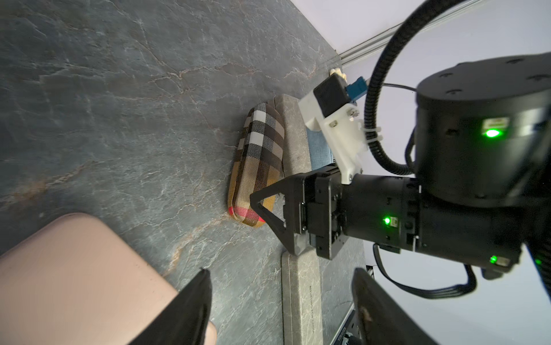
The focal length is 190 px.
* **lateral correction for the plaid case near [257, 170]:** left
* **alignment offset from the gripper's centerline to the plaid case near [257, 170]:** left 25 millimetres; down 22 millimetres
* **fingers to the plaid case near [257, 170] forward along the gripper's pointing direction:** 153 millimetres
